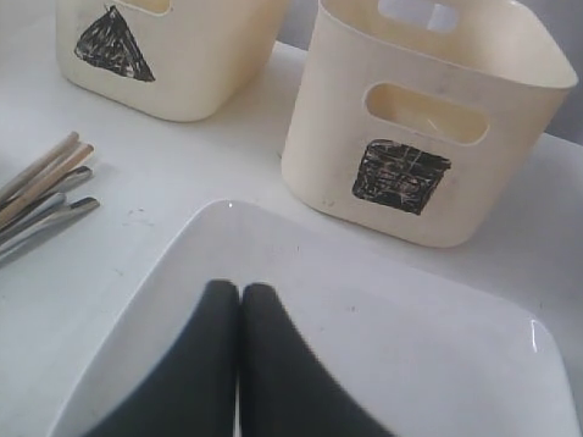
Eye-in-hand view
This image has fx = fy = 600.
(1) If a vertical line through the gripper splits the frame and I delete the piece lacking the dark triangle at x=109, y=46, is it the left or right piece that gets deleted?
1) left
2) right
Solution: 2)
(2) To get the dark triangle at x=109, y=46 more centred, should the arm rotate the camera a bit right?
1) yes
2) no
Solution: 2)
